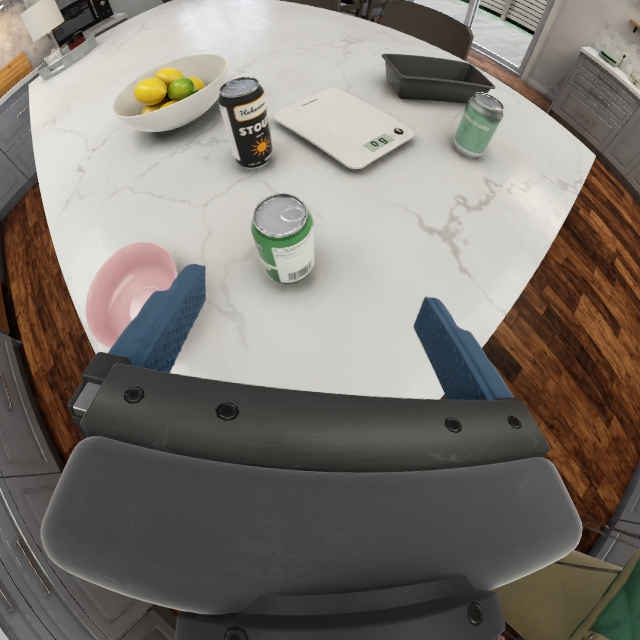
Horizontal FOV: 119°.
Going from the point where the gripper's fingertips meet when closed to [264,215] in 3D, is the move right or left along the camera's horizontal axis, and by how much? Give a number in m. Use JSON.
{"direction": "left", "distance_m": 0.054}

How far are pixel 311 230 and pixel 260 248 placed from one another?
0.06 metres

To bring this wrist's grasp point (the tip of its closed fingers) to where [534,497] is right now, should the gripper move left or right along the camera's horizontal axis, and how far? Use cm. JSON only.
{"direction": "right", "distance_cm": 4.8}

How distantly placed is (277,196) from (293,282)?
110 millimetres

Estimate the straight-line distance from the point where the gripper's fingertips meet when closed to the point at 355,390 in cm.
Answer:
22.5

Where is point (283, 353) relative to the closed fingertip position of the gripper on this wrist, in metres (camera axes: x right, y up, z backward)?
(-0.042, -0.051, -0.213)

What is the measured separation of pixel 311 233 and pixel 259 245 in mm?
55

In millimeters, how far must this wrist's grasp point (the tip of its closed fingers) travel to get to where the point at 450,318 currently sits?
67

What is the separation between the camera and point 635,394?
1.20m

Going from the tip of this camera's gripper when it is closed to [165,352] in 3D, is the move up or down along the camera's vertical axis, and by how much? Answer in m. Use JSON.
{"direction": "down", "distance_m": 0.023}

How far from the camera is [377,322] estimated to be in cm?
37.7

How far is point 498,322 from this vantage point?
0.38 m

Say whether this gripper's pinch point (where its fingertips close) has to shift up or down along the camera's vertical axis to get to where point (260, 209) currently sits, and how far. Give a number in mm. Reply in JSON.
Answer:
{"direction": "up", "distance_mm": 102}

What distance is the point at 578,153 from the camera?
0.52 meters

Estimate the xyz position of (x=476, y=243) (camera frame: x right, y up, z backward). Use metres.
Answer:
(0.237, 0.116, -0.416)

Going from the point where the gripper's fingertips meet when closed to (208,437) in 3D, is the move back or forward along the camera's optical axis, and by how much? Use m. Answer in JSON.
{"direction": "back", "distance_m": 0.101}

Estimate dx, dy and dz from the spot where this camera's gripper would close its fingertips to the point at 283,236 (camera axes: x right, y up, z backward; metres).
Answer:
(-0.033, 0.068, -0.133)

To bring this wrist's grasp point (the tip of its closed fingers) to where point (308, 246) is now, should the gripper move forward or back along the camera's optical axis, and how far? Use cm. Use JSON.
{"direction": "forward", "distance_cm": 16.8}

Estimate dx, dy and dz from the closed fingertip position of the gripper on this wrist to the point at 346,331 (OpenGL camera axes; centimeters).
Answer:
(3.4, -2.5, -22.2)

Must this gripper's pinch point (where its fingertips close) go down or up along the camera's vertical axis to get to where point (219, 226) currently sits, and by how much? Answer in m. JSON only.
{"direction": "up", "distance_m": 0.126}
